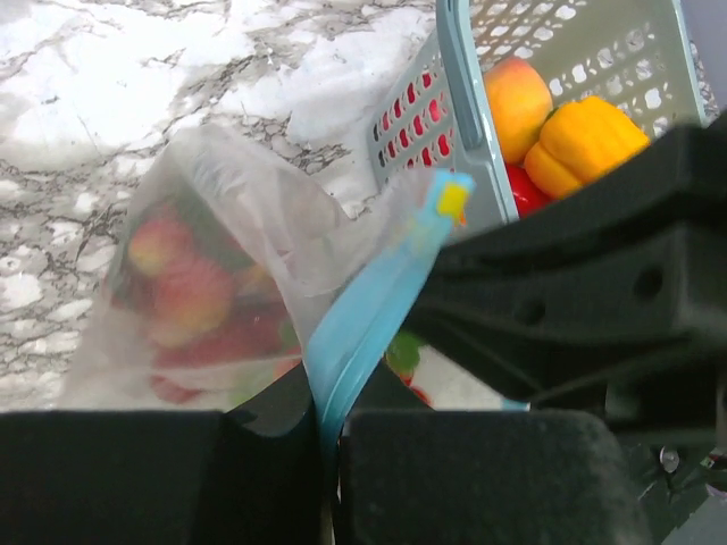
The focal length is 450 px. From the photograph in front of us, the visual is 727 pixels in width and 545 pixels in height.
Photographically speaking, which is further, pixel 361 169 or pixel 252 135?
pixel 361 169

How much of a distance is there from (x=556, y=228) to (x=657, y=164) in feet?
0.094

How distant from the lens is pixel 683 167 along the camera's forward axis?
0.306ft

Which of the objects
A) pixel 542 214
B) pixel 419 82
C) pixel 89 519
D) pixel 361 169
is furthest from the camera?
pixel 361 169

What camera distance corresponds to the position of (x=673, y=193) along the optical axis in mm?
94

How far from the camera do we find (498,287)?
0.426 ft

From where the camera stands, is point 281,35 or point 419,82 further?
point 281,35

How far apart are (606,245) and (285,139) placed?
0.975ft

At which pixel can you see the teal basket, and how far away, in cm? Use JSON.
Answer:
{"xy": [461, 102], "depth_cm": 22.7}

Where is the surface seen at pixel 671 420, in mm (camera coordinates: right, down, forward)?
(79, 37, 115)

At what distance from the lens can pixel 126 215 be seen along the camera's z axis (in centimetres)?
30.8

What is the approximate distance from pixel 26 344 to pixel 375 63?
1.135ft

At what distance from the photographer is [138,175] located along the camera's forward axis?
0.313 metres

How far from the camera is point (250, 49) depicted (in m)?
0.354

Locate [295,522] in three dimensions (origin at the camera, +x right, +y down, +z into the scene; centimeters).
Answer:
(-1.0, 3.3, 6.0)

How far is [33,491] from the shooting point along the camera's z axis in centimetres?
3.0

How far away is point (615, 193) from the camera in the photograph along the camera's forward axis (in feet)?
0.359

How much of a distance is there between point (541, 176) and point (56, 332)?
1.180 feet

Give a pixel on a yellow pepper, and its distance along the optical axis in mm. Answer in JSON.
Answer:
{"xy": [591, 142], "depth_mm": 313}
